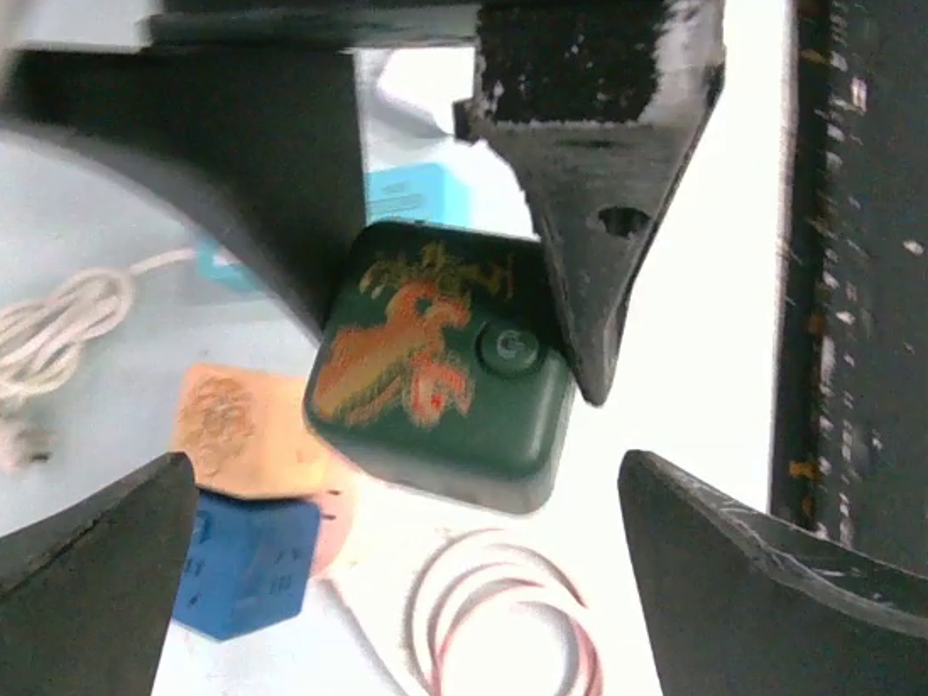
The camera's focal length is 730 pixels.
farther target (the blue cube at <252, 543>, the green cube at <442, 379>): the blue cube
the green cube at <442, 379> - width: 2 inches
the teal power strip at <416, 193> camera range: 15 inches
